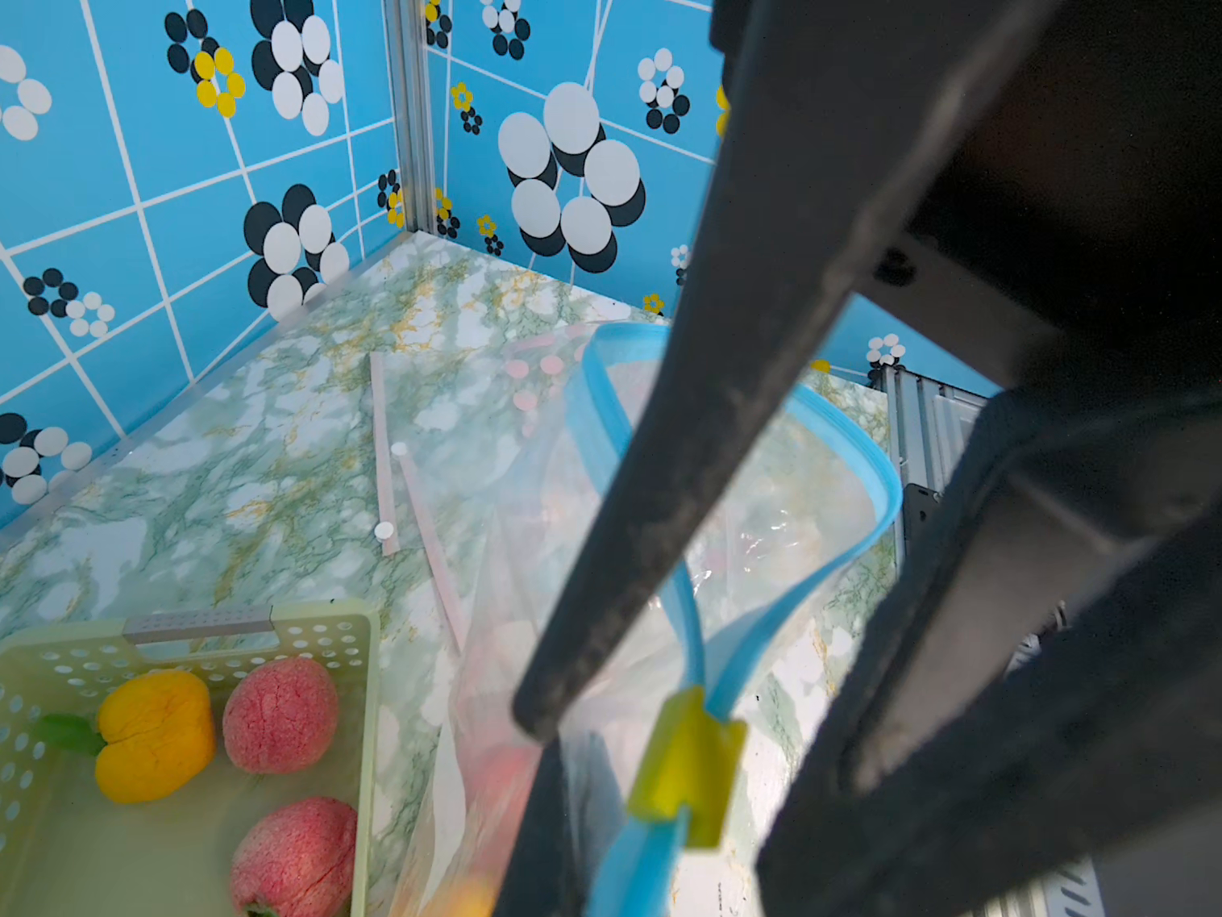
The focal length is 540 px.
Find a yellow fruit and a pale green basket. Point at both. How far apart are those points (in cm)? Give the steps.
Yellow fruit: at (152, 733), depth ~ 31.6 cm
Pale green basket: at (15, 670), depth ~ 31.6 cm
Gap across the image ~ 8.7 cm
Depth gap = 31.6 - 31.6 = 0.0 cm
Distance = sqrt(gap across the image**2 + depth gap**2) = sqrt(8.7**2 + 0.0**2) = 8.7 cm
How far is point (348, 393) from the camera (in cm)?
59.6
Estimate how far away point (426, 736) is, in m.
0.385
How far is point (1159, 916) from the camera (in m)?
0.366
